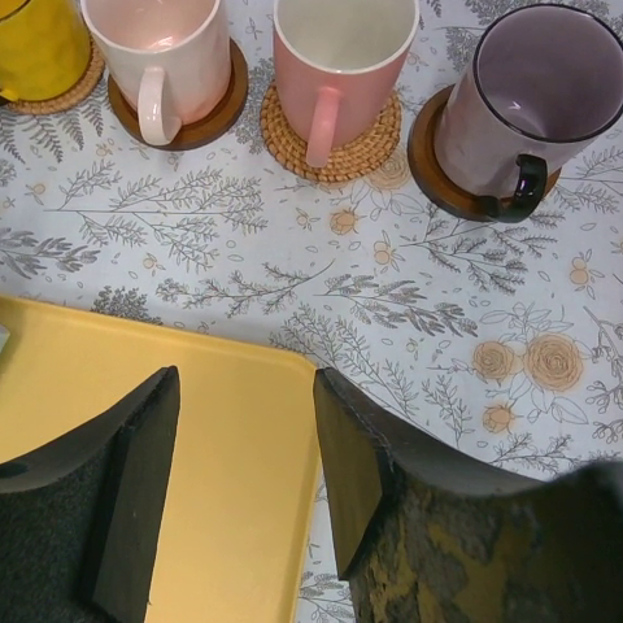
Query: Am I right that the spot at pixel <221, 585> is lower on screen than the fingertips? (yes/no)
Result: yes
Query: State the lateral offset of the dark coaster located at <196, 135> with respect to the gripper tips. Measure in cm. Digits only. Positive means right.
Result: -3.9
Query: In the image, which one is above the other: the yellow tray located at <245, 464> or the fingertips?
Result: the fingertips
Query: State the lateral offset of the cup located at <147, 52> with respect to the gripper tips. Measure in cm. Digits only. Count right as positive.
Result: -6.0
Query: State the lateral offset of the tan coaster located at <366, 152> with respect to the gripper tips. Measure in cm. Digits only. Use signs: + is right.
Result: 8.7
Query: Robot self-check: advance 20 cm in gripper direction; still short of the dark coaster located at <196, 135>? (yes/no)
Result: yes
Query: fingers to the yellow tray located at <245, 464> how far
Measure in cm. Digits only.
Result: 20.5
